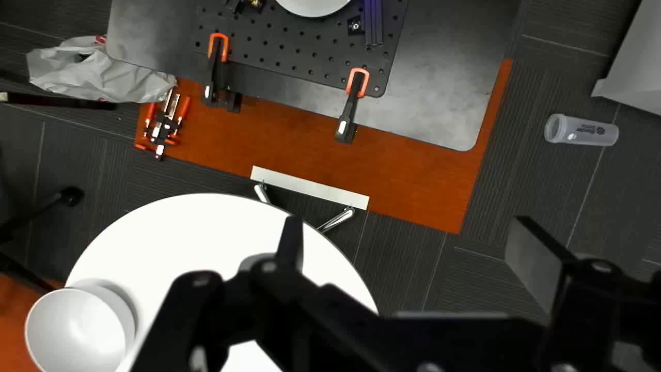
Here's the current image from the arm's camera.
point-to-point distance the black bench at x=439, y=98–the perforated breadboard plate at x=289, y=58: 0.24 m
true distance the spot at x=71, y=135 to the spot at x=71, y=244: 0.45 m
deeper object, the perforated breadboard plate at x=289, y=58 vs the spot at x=172, y=119: The spot at x=172, y=119
depth diff the spot at x=202, y=152 - the spot at x=223, y=32: 0.87 m
depth at the spot at x=71, y=135: 1.52 m
distance between the spot at x=202, y=152 and the spot at x=626, y=150: 1.59 m
3D distance between the spot at x=479, y=101 and the spot at x=172, y=119: 1.22 m
the spot at x=71, y=244 depth (from camera): 1.59 m
